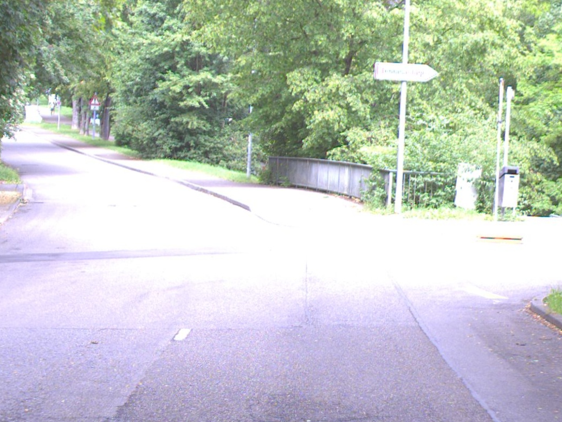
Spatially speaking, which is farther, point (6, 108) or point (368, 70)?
point (368, 70)

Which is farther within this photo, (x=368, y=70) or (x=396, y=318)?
(x=368, y=70)

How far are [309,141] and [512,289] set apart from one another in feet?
129

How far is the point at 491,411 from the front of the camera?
11.6 meters

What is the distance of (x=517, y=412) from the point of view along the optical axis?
11.6 metres

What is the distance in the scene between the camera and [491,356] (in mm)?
15178

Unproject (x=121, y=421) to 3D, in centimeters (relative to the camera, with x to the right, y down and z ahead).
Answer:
(-93, 121, 1082)

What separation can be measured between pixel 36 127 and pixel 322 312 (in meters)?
29.8

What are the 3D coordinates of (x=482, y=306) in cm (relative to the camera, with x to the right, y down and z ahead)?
(224, 105, 2063)

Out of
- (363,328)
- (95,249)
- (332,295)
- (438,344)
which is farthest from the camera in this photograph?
(95,249)

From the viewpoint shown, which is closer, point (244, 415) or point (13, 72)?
point (244, 415)

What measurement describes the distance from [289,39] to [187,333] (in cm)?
4581

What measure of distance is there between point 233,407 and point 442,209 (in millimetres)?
29511

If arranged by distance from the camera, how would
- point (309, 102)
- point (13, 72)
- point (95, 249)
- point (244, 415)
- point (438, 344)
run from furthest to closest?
point (309, 102) > point (13, 72) > point (95, 249) > point (438, 344) > point (244, 415)

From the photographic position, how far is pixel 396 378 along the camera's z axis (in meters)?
13.4

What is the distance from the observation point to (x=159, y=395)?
12.2 m

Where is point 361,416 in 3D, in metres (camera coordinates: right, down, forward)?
(0.49, 1.24, 11.28)

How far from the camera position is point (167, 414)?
1119cm

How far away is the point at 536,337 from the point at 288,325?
2.39m

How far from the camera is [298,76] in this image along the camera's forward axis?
196 ft

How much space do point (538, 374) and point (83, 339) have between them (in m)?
4.12

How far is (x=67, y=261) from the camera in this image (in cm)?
2621

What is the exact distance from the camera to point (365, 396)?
1237 cm
